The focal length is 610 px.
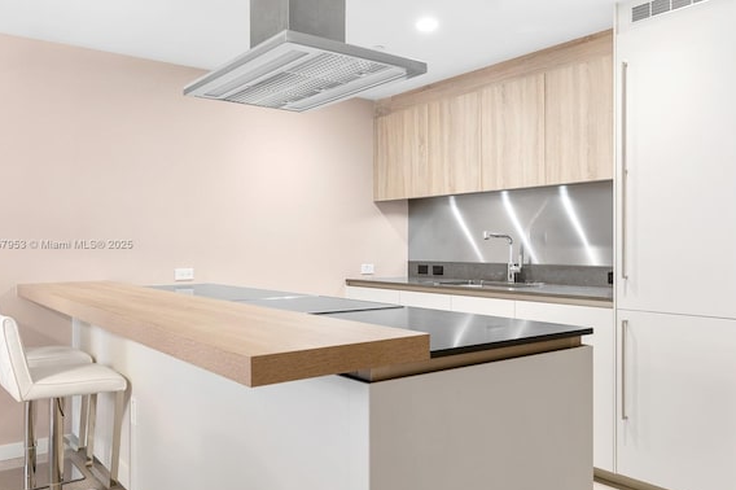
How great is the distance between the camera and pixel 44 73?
12.3 ft

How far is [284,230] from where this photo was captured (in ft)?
15.4

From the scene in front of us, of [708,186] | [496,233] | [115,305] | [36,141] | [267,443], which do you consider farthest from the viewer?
[496,233]

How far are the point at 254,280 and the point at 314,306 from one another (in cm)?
218

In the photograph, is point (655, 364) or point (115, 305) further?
point (655, 364)

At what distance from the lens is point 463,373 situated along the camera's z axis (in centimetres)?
156

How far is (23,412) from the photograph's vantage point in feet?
11.8

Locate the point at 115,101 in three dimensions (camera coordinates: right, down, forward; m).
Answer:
(-1.63, -0.93, 3.98)

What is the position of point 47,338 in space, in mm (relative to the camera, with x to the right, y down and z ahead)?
(-1965, 576, 3783)

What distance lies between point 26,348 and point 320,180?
2350 mm

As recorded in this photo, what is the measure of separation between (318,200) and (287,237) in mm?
416

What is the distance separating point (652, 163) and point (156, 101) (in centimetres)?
310

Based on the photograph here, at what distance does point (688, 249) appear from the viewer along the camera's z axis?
283 cm

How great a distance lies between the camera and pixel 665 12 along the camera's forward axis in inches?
116

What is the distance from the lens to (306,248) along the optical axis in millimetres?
4816

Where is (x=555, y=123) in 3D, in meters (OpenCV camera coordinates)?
(1.15, -0.74, 3.72)

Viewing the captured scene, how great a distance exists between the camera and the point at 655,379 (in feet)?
9.66

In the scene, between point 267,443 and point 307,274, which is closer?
point 267,443

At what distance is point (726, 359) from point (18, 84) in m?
4.06

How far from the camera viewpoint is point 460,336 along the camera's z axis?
1.70 meters

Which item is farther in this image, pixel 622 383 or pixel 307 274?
pixel 307 274

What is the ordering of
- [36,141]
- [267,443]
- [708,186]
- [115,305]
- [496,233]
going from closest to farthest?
[267,443] → [115,305] → [708,186] → [36,141] → [496,233]

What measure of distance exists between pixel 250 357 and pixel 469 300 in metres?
2.79
